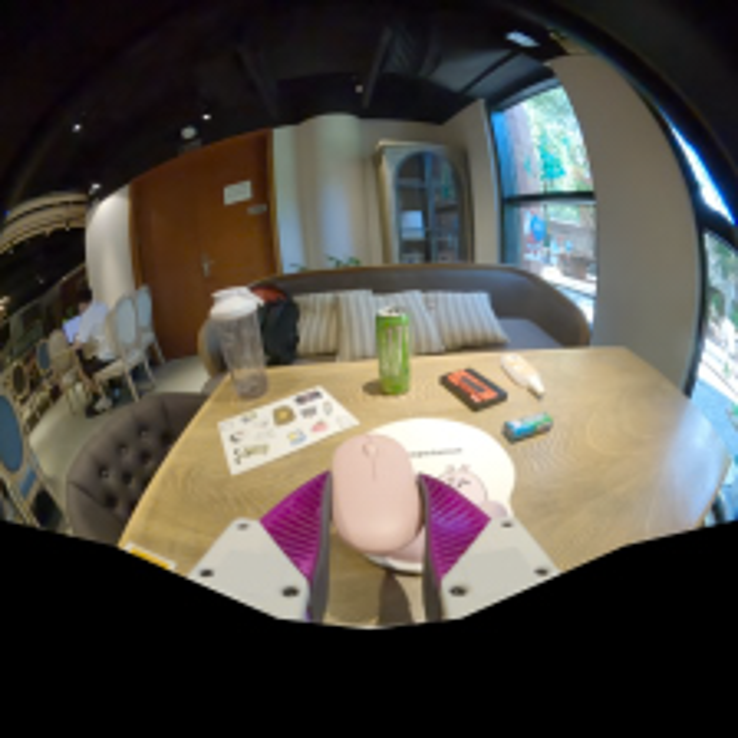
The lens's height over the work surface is 28 centimeters.
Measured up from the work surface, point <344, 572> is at 0 centimeters.
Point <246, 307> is 18 centimeters above the work surface.
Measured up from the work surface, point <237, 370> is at 7 centimeters.
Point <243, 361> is 8 centimeters above the work surface.
